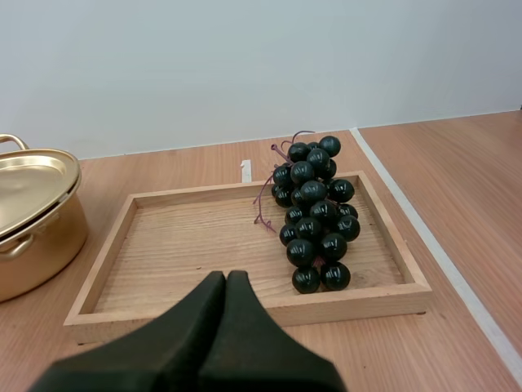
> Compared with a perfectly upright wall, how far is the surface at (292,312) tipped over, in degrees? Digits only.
7
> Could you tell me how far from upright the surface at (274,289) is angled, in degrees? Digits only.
89
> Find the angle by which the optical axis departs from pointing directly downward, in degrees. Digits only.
54
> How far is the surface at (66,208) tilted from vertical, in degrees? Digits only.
24
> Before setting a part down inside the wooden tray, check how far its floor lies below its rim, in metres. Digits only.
0.016
